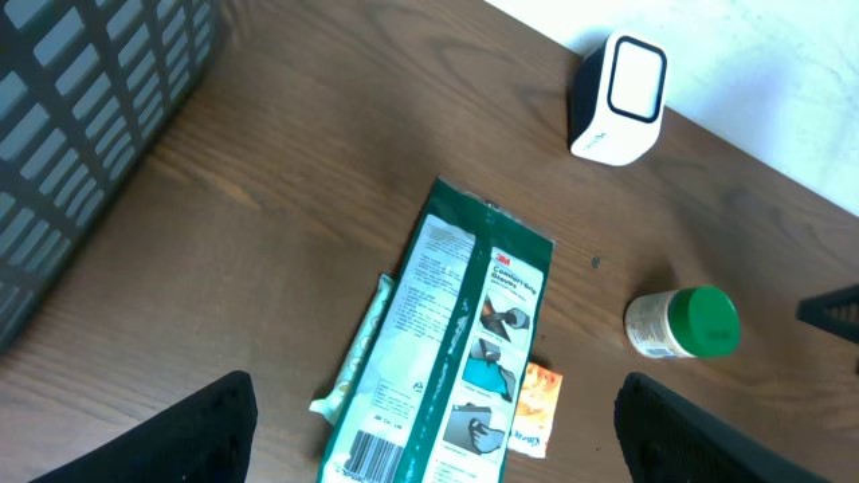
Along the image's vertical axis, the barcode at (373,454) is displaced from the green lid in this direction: down.
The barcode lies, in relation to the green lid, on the left side of it in the image.
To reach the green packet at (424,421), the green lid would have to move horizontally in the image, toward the left.
